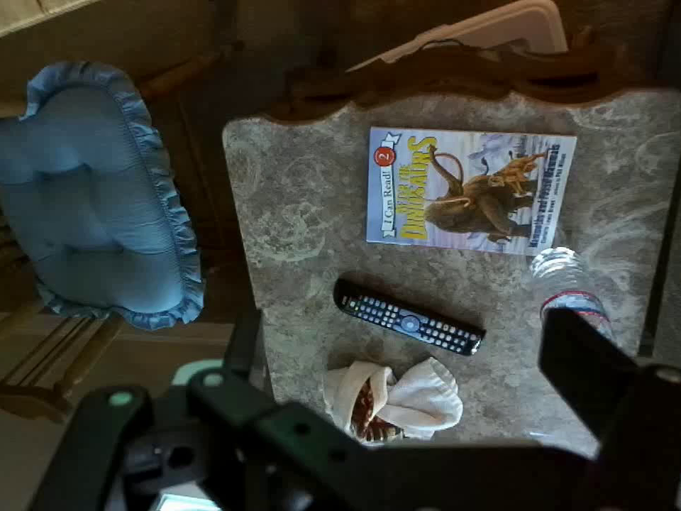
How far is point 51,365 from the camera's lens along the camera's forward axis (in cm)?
93.1

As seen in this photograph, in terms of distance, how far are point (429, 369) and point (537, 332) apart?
157 mm

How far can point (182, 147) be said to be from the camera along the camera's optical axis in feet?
3.756

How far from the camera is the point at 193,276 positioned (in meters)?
0.932

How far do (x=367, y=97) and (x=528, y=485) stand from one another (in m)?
0.575

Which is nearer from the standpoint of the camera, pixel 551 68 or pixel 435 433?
pixel 551 68

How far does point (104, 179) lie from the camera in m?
0.855

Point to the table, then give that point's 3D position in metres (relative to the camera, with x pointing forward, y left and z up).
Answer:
(297, 191), at (0.678, 0.057, 0.084)

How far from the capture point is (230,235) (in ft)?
3.738

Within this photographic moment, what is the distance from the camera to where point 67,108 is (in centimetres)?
81.4

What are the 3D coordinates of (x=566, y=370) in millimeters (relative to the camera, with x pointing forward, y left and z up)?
(149, -62, -32)

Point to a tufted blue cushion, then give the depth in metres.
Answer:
[79, 212], 0.911 metres

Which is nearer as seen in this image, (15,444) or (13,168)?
(13,168)

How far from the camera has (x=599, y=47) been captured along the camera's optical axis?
659 millimetres

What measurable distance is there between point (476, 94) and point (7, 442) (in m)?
1.433

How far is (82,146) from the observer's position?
83.3 centimetres

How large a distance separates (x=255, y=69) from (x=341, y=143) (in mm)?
579

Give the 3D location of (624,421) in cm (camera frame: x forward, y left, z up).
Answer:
(9.6, -5.1, -3.0)

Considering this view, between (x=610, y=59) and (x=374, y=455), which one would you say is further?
(x=610, y=59)
